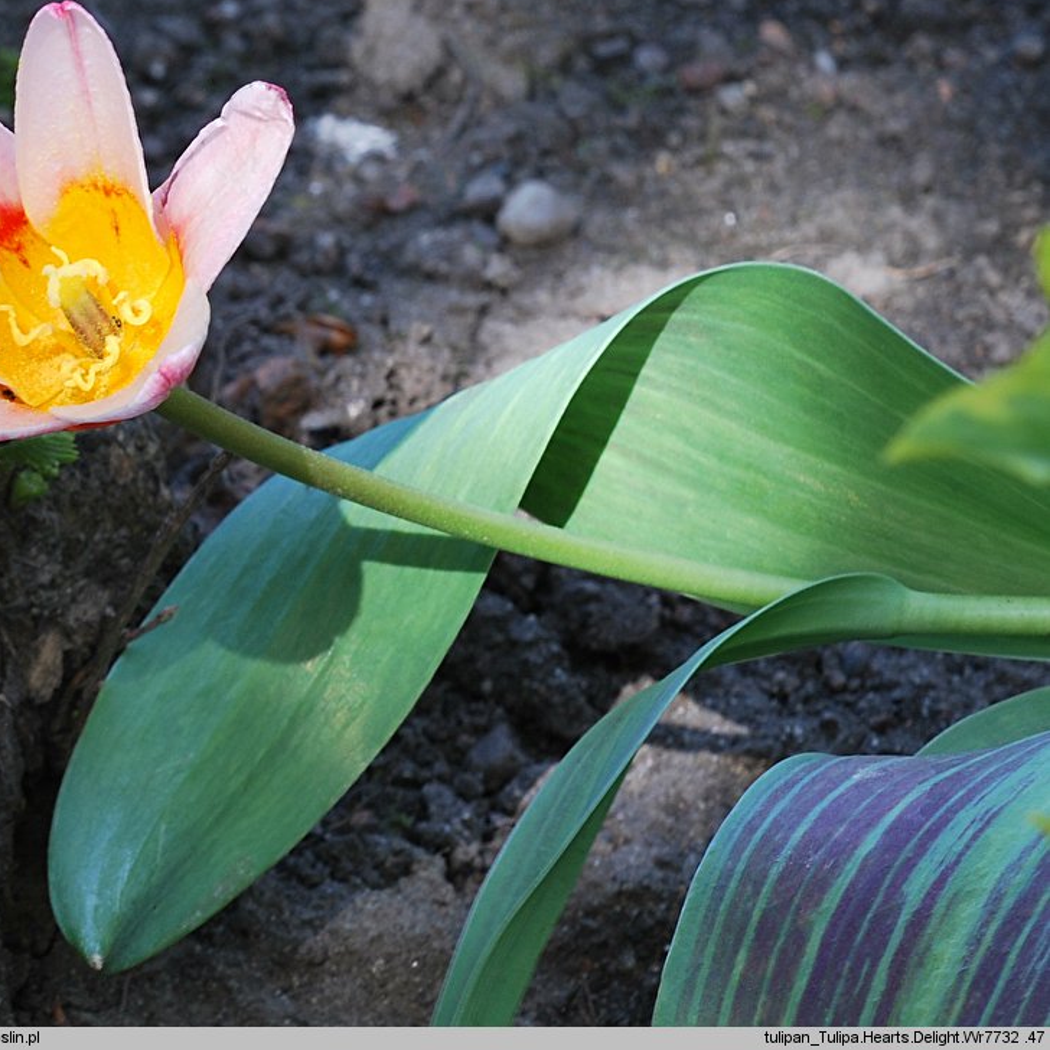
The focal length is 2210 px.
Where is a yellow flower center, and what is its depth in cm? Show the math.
Position in the image: (74, 297)
Endpoints: (2, 378), (146, 214)
Size in pixels = sqrt((146 - 2)**2 + (378 - 214)**2) = 218 px
Real size ~ 3.6 cm
Depth = focal length * real size / size in pixels = 2210 * 3.6 / 218 = 36.5 cm
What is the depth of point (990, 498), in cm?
41.4
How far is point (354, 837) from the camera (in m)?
0.464
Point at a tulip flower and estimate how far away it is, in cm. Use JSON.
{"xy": [35, 231], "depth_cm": 36.7}
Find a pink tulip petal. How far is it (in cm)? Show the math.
Position in the image: (72, 111)
Endpoints: (43, 227), (64, 2)
Size in pixels = sqrt((64 - 43)**2 + (227 - 2)**2) = 226 px
Real size ~ 3.7 cm
Depth = focal length * real size / size in pixels = 2210 * 3.7 / 226 = 36.2 cm
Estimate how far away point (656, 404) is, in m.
0.422
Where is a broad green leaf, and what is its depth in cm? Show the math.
Position in the image: (280, 669)
Endpoints: (64, 929), (609, 323)
Size in pixels = sqrt((609 - 64)**2 + (929 - 323)**2) = 815 px
Real size ~ 14.8 cm
Depth = focal length * real size / size in pixels = 2210 * 14.8 / 815 = 40.1 cm
